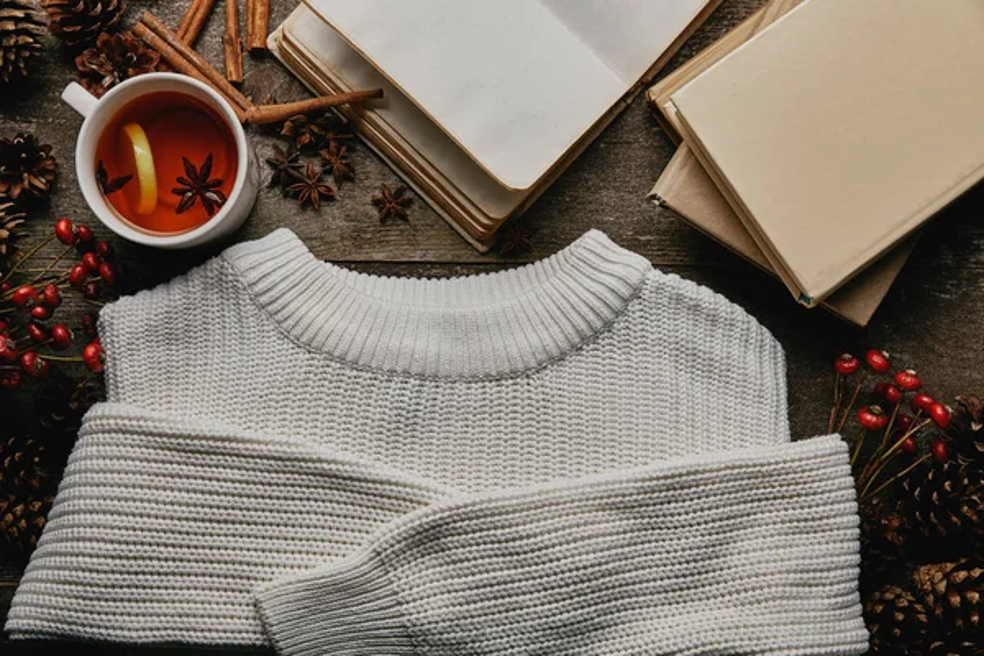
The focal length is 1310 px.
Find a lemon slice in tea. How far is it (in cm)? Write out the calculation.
Position in the image: (143, 168)
Edges: (135, 123), (150, 212)
Span in pixels = sqrt((150 - 135)**2 + (212 - 123)**2) = 90 px
True span ~ 4.6 cm
Distance = focal length * true span / span in pixels = 1310 * 4.6 / 90 = 67.0 cm
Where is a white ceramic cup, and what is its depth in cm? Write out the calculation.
Position in the image: (100, 122)
Edges: (64, 91), (245, 218)
Span in pixels = sqrt((245 - 64)**2 + (218 - 91)**2) = 221 px
True span ~ 11.2 cm
Distance = focal length * true span / span in pixels = 1310 * 11.2 / 221 = 66.4 cm
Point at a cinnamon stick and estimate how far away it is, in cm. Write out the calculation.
Position in the image: (305, 107)
Edges: (246, 118), (381, 92)
Span in pixels = sqrt((381 - 246)**2 + (118 - 92)**2) = 137 px
True span ~ 7.5 cm
Distance = focal length * true span / span in pixels = 1310 * 7.5 / 137 = 71.7 cm
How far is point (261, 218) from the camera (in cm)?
72.7
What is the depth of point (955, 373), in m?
0.73
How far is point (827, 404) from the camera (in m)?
0.73
